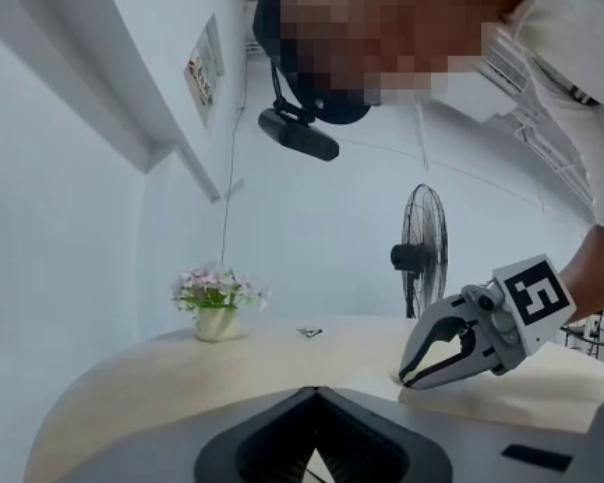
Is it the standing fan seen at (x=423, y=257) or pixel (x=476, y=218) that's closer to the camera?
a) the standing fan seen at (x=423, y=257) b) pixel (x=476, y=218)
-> a)
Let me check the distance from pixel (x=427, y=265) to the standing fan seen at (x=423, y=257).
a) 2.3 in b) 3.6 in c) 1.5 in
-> a)
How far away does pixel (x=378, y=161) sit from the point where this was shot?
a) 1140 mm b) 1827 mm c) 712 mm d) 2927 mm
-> b)
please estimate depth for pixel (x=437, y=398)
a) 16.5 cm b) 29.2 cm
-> a)
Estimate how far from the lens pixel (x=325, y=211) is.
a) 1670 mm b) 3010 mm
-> a)
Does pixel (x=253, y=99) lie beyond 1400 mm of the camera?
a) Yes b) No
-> a)
